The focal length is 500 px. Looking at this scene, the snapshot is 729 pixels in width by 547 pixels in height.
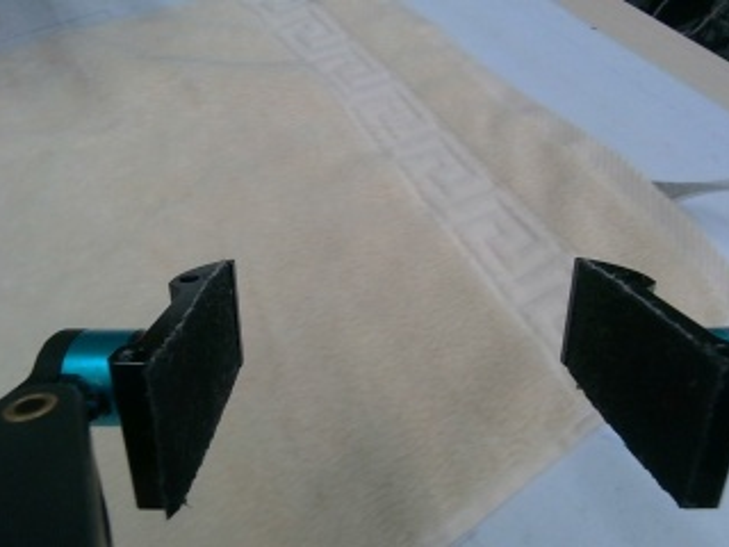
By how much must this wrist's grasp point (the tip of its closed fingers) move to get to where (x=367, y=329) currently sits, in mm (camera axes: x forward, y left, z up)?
(87, 4, -14)

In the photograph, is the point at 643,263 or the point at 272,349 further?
the point at 643,263

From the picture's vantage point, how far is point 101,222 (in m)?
0.22

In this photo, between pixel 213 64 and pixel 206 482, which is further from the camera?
pixel 213 64

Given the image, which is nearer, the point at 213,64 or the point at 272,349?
the point at 272,349

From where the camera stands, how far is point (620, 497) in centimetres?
17.1

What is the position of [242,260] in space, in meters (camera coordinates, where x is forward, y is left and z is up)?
(0.214, 0.053, 0.005)

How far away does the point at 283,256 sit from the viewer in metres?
0.22

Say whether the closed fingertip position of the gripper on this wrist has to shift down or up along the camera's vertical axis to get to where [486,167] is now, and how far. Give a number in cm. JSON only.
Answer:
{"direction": "up", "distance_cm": 6.2}

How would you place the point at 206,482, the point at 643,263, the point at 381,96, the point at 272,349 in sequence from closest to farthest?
the point at 206,482 < the point at 272,349 < the point at 643,263 < the point at 381,96

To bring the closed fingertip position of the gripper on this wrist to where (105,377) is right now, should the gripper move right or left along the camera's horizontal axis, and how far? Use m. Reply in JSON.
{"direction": "left", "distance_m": 0.043}

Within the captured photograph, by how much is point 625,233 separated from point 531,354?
83 millimetres

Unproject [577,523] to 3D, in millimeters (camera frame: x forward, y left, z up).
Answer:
(166, -71, -83)

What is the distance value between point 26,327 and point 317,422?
0.409 feet

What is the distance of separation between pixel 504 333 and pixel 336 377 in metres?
0.07

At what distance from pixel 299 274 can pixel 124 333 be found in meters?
0.14

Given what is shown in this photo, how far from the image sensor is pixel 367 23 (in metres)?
0.32

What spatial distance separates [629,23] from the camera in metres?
0.34

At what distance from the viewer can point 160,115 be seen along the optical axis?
266 millimetres

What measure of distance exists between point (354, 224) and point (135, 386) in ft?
0.55

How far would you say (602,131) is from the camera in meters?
0.27

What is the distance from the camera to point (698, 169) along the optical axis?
0.26m

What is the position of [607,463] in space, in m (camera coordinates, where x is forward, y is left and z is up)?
(0.177, -0.086, -0.067)

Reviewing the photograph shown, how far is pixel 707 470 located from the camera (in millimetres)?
72

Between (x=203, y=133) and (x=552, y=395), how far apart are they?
0.21 metres

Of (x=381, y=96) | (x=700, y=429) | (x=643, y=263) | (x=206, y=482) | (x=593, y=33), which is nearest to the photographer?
(x=700, y=429)

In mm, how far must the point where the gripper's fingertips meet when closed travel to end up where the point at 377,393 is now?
81
